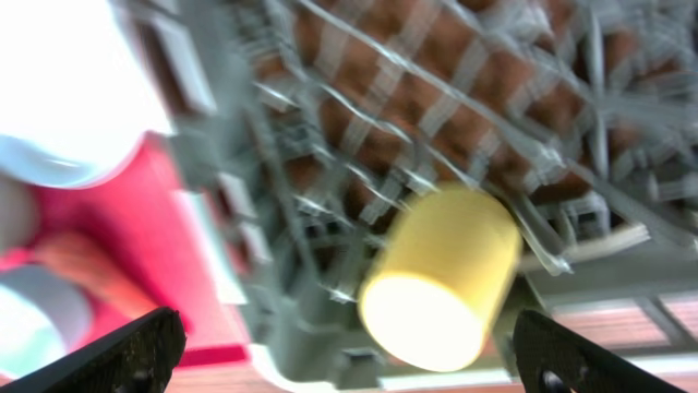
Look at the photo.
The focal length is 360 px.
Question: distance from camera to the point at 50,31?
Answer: approximately 0.26 metres

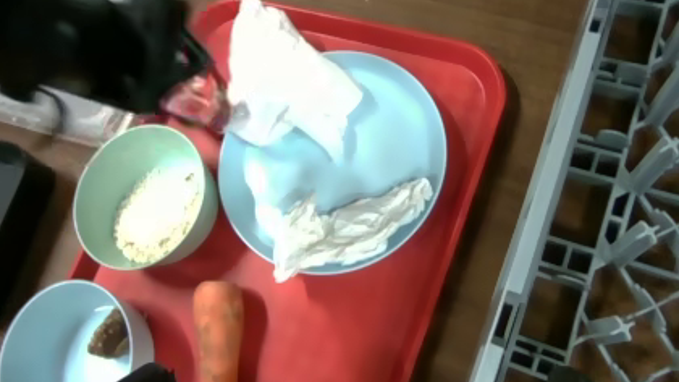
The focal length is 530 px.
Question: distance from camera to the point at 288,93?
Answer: approximately 0.43 metres

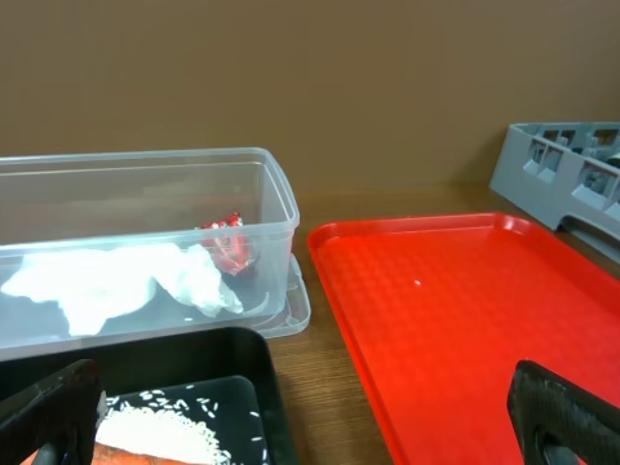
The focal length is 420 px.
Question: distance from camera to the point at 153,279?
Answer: approximately 0.32 metres

